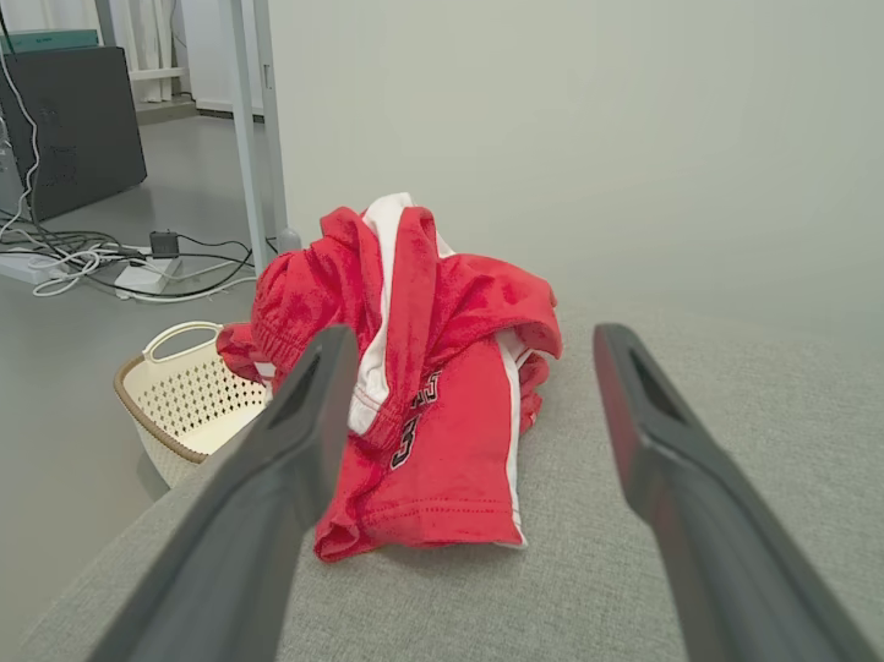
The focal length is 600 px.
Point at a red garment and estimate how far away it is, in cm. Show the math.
Pixel: (447, 311)
Opposite edges: (378, 201), (404, 543)
Apparent size = √((404 − 378)² + (543 − 201)²) = 343 px
Physical size ≈ 16.4 cm
Depth = focal length × physical size / apparent size = 600 × 16.4 / 343 = 28.7 cm
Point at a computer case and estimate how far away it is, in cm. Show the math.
Pixel: (72, 81)
Opposite edges: (31, 53), (61, 213)
Apparent size = √((61 − 31)² + (213 − 53)²) = 163 px
Physical size ≈ 45.9 cm
Depth = focal length × physical size / apparent size = 600 × 45.9 / 163 = 169.0 cm
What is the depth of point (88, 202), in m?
1.912
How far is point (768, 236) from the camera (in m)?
0.766
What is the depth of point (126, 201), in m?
2.016
